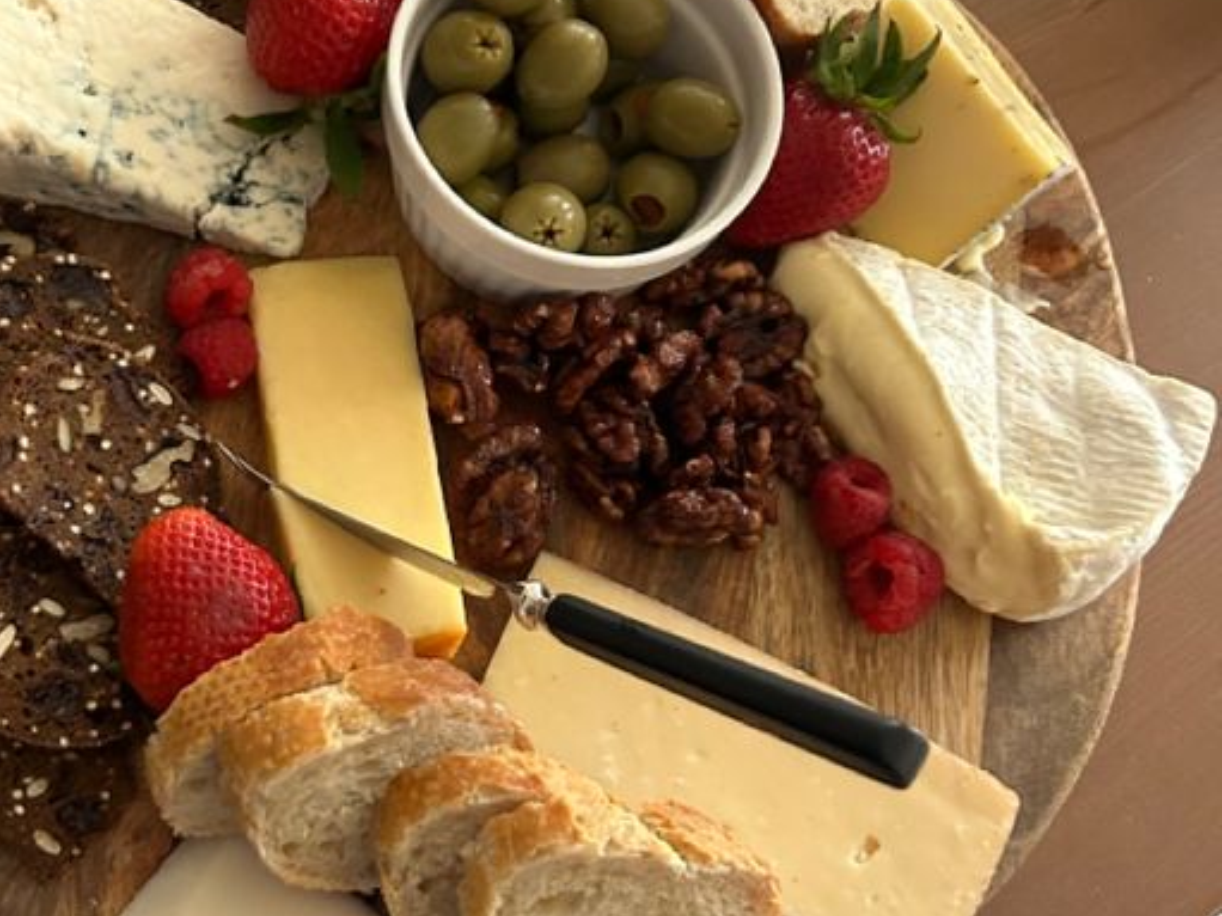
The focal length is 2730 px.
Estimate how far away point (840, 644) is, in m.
0.681
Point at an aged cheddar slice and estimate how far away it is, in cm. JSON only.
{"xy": [773, 797], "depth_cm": 65.5}
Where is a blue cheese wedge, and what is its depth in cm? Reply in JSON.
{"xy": [113, 104], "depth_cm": 67.5}
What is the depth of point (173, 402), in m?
0.666
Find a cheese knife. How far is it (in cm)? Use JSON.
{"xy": [656, 654], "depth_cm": 61.2}
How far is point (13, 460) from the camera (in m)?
0.642
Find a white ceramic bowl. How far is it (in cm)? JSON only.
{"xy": [689, 49], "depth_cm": 67.4}
